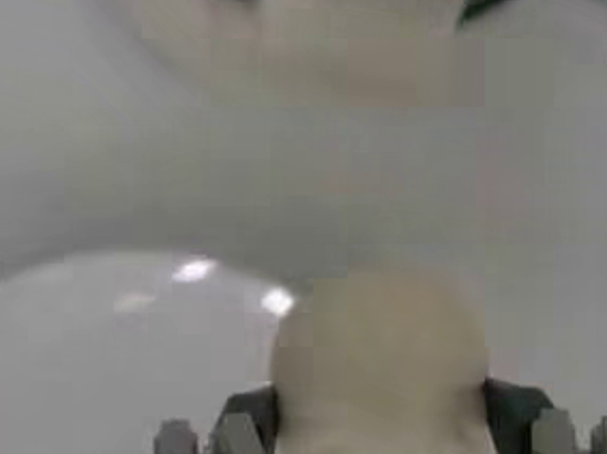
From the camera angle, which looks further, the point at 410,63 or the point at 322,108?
the point at 322,108

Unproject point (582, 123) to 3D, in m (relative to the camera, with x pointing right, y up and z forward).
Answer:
(0.215, 0.080, 0.531)

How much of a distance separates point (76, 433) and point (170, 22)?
23.5cm

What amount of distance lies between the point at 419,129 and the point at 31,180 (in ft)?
0.827

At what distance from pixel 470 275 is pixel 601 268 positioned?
114 mm

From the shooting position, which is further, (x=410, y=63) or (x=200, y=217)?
(x=200, y=217)

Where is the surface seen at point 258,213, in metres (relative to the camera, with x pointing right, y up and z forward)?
(-0.028, 0.009, 0.454)

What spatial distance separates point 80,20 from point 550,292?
367mm

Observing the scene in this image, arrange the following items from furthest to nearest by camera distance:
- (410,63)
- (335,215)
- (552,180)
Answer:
(552,180)
(335,215)
(410,63)

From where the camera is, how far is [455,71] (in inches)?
19.86

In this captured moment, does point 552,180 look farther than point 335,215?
Yes

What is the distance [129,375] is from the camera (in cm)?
41.6

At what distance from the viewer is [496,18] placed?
1.700 ft

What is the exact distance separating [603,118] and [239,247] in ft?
0.997

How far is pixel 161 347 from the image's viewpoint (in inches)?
16.60

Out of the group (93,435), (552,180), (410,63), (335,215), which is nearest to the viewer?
(410,63)

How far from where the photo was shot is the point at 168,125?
0.443 metres

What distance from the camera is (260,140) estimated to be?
458 millimetres

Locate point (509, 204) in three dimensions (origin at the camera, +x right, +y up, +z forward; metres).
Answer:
(0.151, 0.016, 0.507)

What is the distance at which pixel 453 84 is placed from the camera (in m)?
0.503

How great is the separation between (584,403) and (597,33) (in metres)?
0.288

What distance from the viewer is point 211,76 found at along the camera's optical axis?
44.4 cm

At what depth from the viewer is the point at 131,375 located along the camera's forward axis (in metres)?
0.417
